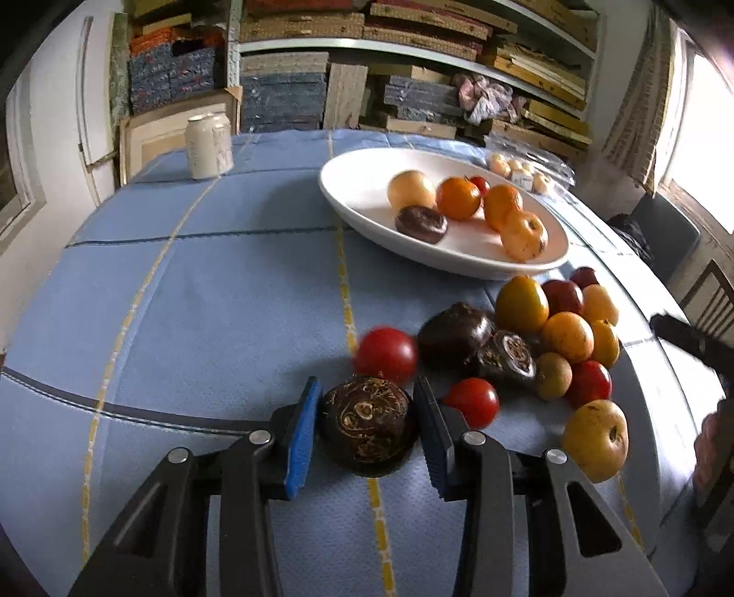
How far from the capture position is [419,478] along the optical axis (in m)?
0.112

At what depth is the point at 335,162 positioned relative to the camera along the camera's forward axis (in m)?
0.263

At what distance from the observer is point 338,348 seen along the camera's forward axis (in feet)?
0.512

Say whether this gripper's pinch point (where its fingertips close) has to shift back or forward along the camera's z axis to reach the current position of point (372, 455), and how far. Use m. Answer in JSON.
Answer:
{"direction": "back", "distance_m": 0.037}

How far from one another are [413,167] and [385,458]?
1.124 feet

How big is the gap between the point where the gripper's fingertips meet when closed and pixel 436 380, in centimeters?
4.0

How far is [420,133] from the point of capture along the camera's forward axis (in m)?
1.143

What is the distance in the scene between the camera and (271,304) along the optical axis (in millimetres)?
172

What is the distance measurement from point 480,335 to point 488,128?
1.368 metres

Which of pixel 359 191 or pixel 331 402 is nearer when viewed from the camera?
pixel 331 402

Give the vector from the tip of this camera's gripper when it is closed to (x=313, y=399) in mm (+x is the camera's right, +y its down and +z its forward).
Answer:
(-21, -2, -27)

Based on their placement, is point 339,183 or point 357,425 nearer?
point 357,425

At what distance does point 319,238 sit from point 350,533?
206mm

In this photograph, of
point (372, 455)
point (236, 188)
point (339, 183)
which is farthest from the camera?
point (236, 188)

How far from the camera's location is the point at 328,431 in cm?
10.0

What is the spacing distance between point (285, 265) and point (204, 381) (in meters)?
0.102

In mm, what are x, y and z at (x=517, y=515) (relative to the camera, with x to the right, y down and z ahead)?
(72, 98, 96)

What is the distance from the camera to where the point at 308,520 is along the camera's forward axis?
0.308ft

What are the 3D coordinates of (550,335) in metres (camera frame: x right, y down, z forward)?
(0.112, 0.014, 0.148)

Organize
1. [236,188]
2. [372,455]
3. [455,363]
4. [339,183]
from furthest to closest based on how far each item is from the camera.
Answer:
[236,188] → [339,183] → [455,363] → [372,455]

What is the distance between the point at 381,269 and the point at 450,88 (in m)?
1.350

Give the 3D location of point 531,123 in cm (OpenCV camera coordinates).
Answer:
(82.9, -96.0, 101.8)

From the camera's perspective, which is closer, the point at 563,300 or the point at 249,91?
the point at 563,300

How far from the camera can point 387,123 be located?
1.097m

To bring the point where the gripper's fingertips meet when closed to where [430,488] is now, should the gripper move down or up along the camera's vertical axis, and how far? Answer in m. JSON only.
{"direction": "down", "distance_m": 0.046}

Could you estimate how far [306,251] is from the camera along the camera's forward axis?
21.2cm

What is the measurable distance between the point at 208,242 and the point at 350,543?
0.236m
